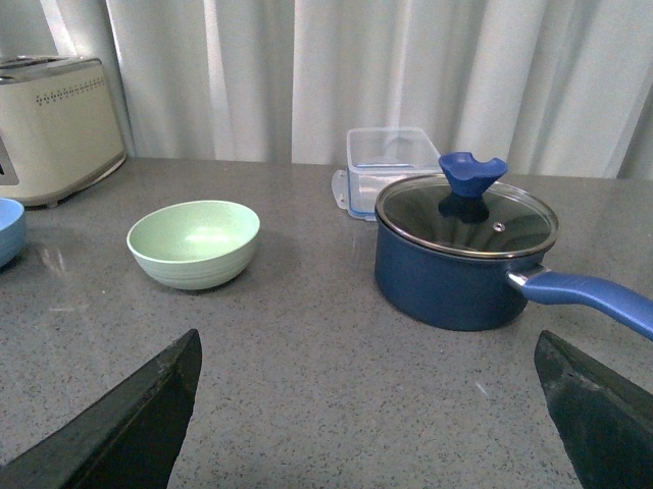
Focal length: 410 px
Q1. Please report the distance between the lens and the green bowl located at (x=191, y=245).
A: 5.3cm
B: 11.1cm
C: 23.2cm
D: 48.2cm
A1. D

Q2. The green bowl — left of the gripper or not?
A: No
B: Yes
A2. B

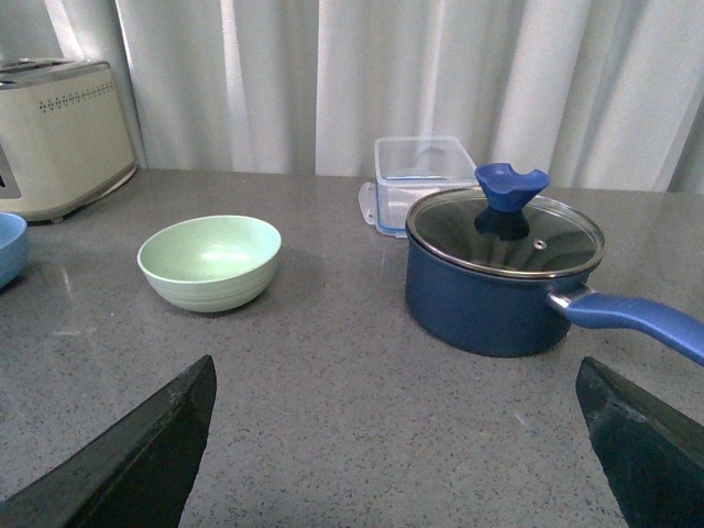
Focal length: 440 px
Q3. Please report the distance between the lens and the green bowl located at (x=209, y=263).
A: 70.2cm
B: 48.3cm
A3. B

Q4. The green bowl — left of the gripper or not?
A: Yes
B: No
A4. A

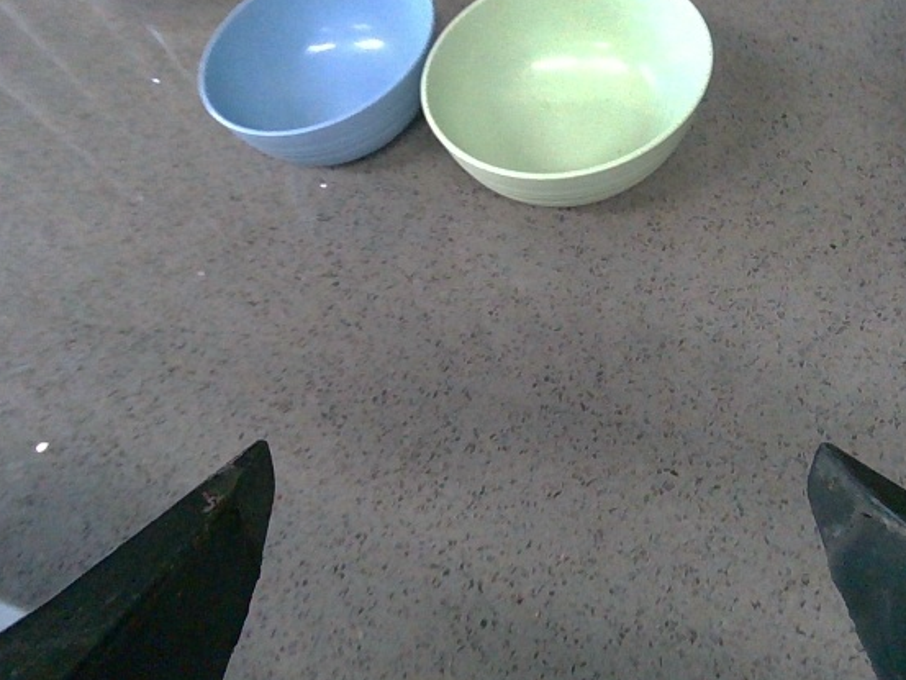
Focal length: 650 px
Q5. Please report the distance between the lens and the green bowl located at (x=564, y=84).
A: 17.2cm
B: 8.2cm
C: 36.3cm
D: 3.9cm
A5. C

Q6. The green bowl located at (x=564, y=84) — left of the gripper or not?
A: Yes
B: No
A6. B

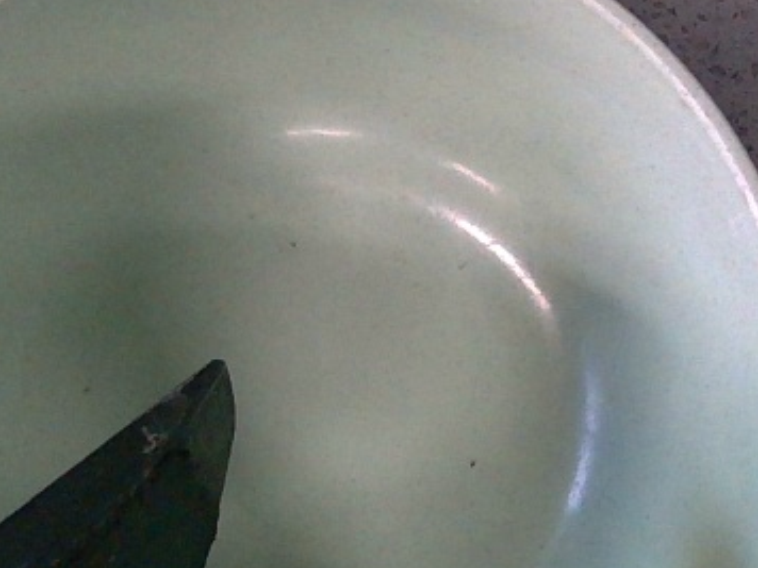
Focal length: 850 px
Q7. Please report the distance between the lens and the green bowl located at (x=333, y=143).
A: 26.4cm
B: 15.3cm
A7. B

Q8. The green bowl located at (x=333, y=143) — left of the gripper or not?
A: Yes
B: No
A8. A

